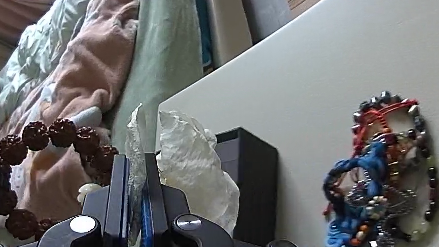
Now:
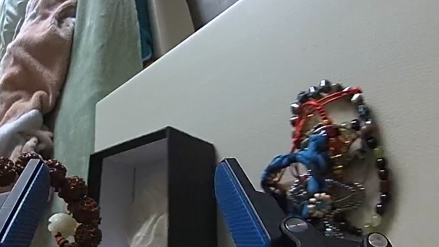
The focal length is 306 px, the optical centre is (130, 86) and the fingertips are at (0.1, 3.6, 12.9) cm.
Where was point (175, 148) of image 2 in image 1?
[245, 149]
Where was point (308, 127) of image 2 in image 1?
[368, 135]
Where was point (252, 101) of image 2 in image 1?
[315, 108]
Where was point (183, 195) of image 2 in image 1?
[250, 195]
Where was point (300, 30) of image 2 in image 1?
[363, 42]
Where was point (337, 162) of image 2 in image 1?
[394, 169]
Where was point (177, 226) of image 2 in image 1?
[243, 226]
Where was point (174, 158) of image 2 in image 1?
[244, 158]
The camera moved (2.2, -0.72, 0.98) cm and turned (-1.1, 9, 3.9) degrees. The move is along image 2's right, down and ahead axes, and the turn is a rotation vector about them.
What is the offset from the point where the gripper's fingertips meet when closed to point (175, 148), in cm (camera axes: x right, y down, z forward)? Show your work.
Same point in image 1: (245, 149)
Lens distortion: too large to triangulate
Estimated depth ≈ 21.7 cm
Right of the camera = (x − centre x) × depth ÷ focal length = (175 − 130) × 21.7 ÷ 306 = 3.2 cm
Down from the camera = (y − centre y) × depth ÷ focal length = (148 − 86) × 21.7 ÷ 306 = 4.4 cm
Offset = (right, down, depth) − fingertips = (3.2, 4.4, 21.7) − (0.1, 3.6, 12.9) = (3.1, 0.8, 8.8) cm
If I closed now, would that point be between the fingertips? no
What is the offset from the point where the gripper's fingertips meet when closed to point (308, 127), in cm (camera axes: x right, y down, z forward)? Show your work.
Same point in image 1: (368, 135)
Lens distortion: too large to triangulate
Estimated depth ≈ 18.3 cm
Right of the camera ≈ 12.2 cm
Down from the camera ≈ 2.8 cm
Offset = (right, down, depth) − fingertips = (12.2, 2.8, 18.3) − (0.1, 3.6, 12.9) = (12.1, -0.8, 5.4) cm
If I closed now, would that point be between the fingertips? no
